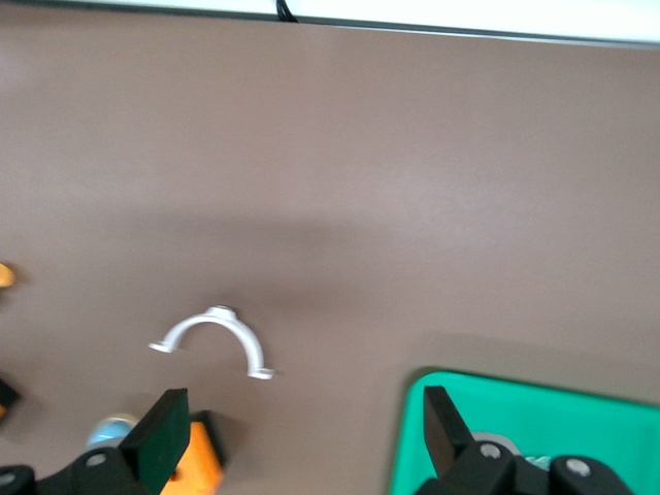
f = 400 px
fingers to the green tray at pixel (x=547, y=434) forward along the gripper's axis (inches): 11.5
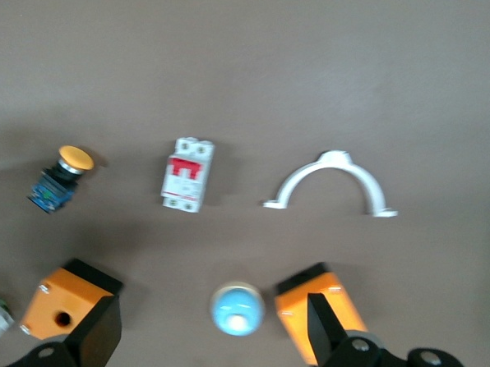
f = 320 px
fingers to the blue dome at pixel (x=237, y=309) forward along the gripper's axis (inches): 7.9
